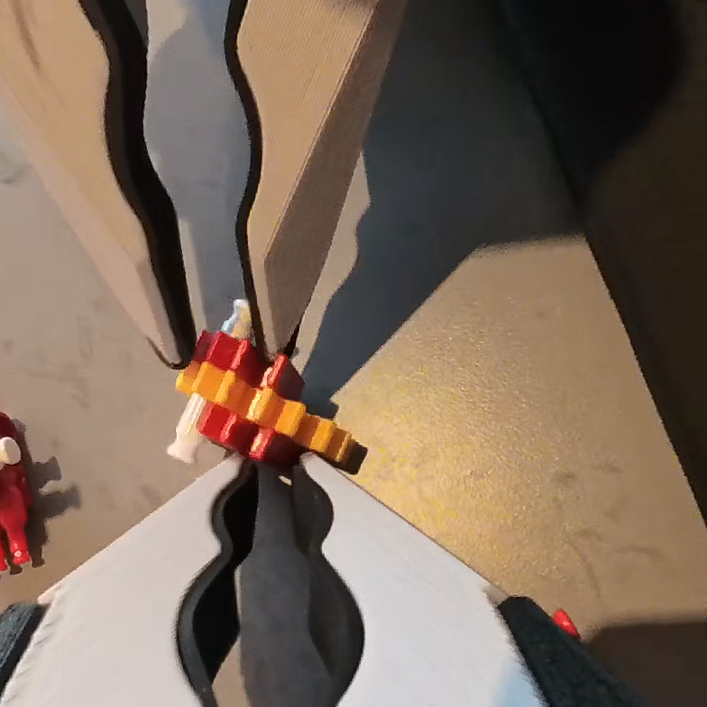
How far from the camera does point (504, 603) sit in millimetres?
92

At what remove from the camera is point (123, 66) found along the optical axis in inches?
4.68

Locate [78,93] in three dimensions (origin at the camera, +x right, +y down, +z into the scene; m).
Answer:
(-0.041, -0.036, 0.118)

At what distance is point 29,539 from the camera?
0.529 ft

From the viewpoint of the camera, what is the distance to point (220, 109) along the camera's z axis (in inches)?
7.26

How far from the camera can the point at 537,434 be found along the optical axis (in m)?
0.147

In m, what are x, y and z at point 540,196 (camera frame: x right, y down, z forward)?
(0.036, -0.028, 0.162)

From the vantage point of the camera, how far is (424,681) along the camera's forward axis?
0.253ft

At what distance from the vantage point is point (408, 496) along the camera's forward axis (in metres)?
0.148

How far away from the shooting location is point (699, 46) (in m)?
0.142

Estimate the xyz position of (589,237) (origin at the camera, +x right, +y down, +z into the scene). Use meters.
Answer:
(0.044, -0.019, 0.154)

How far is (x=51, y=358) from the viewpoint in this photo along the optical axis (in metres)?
0.175
